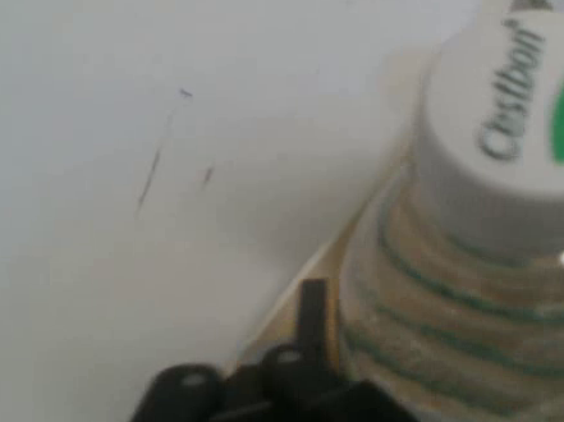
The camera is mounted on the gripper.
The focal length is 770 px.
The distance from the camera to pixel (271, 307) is 29.6cm.
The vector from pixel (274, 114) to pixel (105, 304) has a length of 10.5cm.
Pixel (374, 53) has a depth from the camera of 34.2cm.
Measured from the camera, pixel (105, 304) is 30.4cm away.
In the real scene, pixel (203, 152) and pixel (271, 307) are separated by 7.6cm, point to point.
